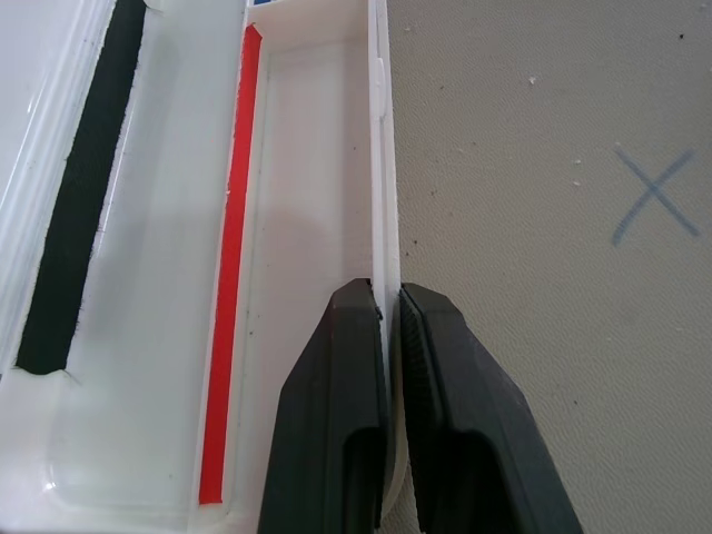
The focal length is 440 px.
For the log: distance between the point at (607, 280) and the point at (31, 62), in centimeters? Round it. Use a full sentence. A string stretched from the point at (607, 280) to the point at (31, 62) would measure 16 centimeters.
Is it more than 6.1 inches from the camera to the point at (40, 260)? No.
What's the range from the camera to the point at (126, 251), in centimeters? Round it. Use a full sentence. The estimated depth of the point at (126, 251) from the camera is 13 centimeters.
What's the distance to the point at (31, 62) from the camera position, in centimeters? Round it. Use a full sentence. Along the camera's viewing axis, the point at (31, 62) is 12 centimeters out.
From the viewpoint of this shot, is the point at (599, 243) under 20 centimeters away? Yes.
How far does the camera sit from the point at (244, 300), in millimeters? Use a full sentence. The point at (244, 300) is at a depth of 116 millimeters.
